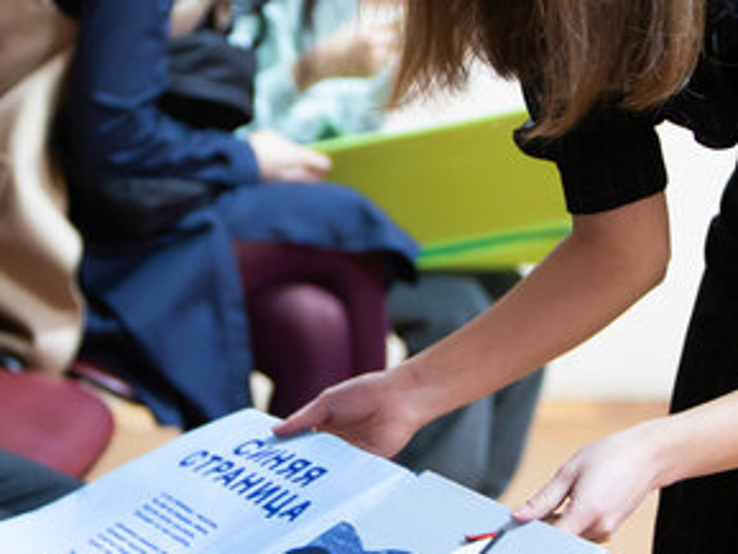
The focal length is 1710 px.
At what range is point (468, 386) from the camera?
4.84 feet

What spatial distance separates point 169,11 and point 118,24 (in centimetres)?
8

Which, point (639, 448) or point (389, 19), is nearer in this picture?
point (639, 448)

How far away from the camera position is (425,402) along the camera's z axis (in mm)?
1459

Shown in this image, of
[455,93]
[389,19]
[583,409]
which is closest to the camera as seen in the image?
[455,93]

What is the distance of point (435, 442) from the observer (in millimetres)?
2708

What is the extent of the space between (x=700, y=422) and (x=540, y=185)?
4.14ft

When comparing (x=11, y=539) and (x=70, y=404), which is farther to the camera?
(x=70, y=404)

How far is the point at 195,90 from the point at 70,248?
1.00 ft

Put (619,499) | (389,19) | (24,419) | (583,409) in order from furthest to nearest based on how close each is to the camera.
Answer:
1. (583,409)
2. (389,19)
3. (24,419)
4. (619,499)

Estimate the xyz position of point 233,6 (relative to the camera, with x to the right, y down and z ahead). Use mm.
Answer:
(-200, -401, 2500)

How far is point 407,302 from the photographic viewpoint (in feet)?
8.98

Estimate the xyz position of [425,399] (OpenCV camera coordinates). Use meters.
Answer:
(0.05, 0.10, 1.46)

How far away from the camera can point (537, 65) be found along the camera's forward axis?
4.51 feet

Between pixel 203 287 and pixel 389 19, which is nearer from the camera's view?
pixel 203 287

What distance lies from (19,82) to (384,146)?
0.56m

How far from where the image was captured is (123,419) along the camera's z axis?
3.47 metres

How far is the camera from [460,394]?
1475mm

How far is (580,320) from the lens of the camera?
1.48m

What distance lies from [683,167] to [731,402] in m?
2.52

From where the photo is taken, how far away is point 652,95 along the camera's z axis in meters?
1.25

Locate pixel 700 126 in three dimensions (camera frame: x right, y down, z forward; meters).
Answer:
(0.26, -0.12, 1.36)

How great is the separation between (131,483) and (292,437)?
5.6 inches
